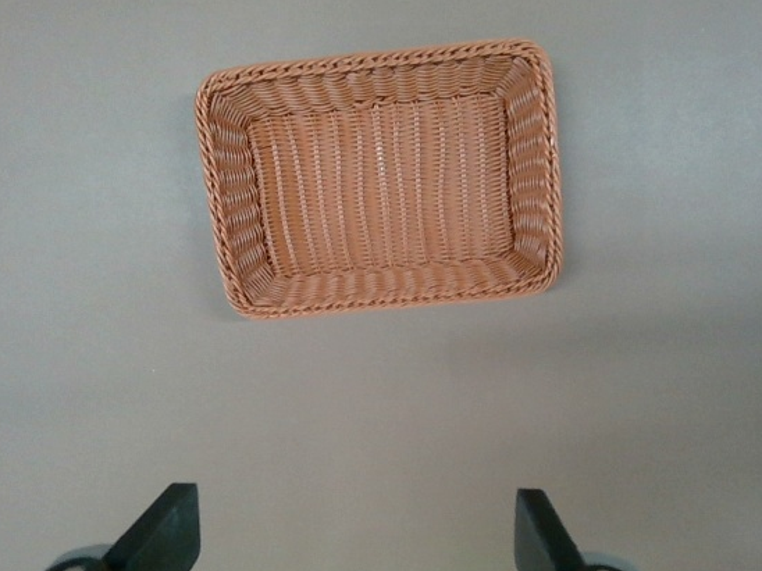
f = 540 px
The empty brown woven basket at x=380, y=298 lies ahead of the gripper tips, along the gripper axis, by 40 centimetres.
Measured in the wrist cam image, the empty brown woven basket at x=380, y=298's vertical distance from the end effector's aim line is 4 centimetres up.
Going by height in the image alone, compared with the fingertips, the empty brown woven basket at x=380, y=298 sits higher.
